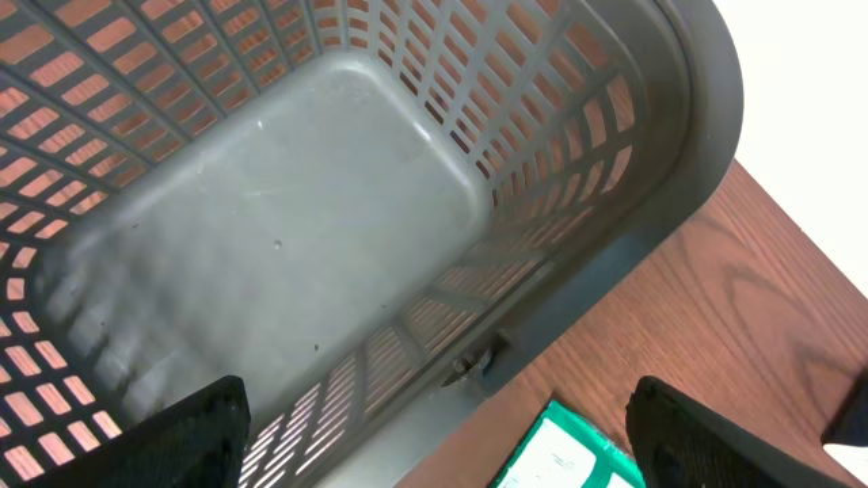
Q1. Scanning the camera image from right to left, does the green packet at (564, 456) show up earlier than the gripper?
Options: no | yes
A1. yes

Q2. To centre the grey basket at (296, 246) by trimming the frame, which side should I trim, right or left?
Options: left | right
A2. right

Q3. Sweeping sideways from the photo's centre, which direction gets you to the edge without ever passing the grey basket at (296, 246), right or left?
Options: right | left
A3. right

